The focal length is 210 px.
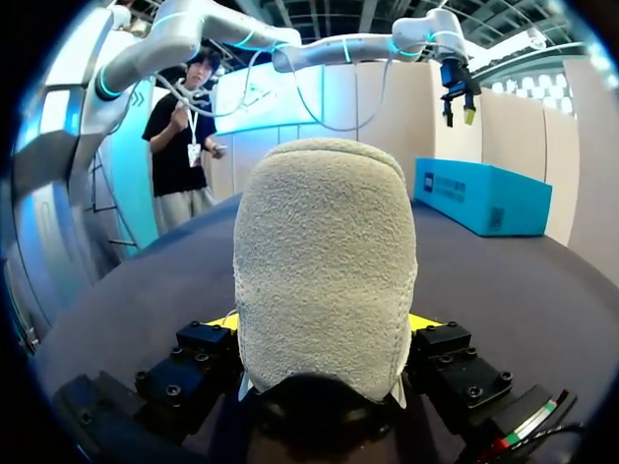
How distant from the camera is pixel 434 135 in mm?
1307

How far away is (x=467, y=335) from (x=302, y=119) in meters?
1.709

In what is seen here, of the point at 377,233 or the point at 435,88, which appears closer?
the point at 377,233

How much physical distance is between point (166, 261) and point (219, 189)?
6.364ft

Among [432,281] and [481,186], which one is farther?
[481,186]

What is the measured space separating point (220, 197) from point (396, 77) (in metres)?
2.046

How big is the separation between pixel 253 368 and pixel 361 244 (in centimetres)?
5.9

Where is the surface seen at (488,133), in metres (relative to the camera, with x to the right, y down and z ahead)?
(1.759, -1.020, 1.305)

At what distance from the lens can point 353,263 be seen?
0.060 m

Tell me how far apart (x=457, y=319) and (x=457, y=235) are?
0.792ft

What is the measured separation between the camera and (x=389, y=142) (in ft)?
5.169

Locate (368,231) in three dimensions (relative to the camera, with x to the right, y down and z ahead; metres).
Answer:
(0.018, 0.000, 0.060)

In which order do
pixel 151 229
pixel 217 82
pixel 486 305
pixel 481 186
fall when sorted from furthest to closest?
pixel 151 229
pixel 217 82
pixel 481 186
pixel 486 305

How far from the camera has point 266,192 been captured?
65 mm

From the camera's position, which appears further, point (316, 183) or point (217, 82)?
point (217, 82)

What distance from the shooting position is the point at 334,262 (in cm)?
6.1

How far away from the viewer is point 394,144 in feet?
5.100

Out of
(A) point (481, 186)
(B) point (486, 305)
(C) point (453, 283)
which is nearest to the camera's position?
(B) point (486, 305)

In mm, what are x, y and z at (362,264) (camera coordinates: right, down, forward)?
(16, 10, 60)

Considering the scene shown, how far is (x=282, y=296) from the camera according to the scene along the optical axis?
0.201 ft

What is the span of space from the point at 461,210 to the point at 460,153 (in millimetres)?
1575

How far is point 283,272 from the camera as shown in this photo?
0.205 feet

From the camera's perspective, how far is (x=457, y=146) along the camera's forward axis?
1362 mm
